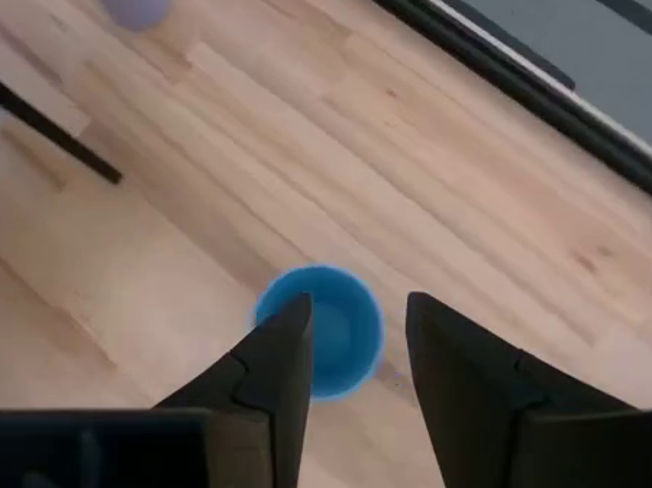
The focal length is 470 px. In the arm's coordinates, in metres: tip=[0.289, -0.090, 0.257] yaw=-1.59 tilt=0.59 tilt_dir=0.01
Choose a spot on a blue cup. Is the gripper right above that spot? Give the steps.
Blue cup: pixel (333, 343)
Going straight down, the gripper lands at: (342, 332)
Error right in the picture ~ -0.006 m
Error up in the picture ~ -0.009 m
Picture right, in the arm's axes = (cos(yaw), sin(yaw)) = (cos(-1.59), sin(-1.59)) = (-0.019, -1.000)
Picture up, in the arm's axes = (-sin(yaw), cos(yaw)) = (1.000, -0.019)
Move = error right * picture right + error up * picture up = -0.006 * (-0.019, -1.000) + (-0.009) * (1.000, -0.019) = (-0.009, 0.006) m
New position = tip + move = (0.289, -0.090) + (-0.009, 0.006) = (0.280, -0.084) m
Length of the move = sqrt((-0.009)**2 + 0.006**2) = 0.011 m
Lined up (within 0.02 m)? 0.011 < 0.02, so yes
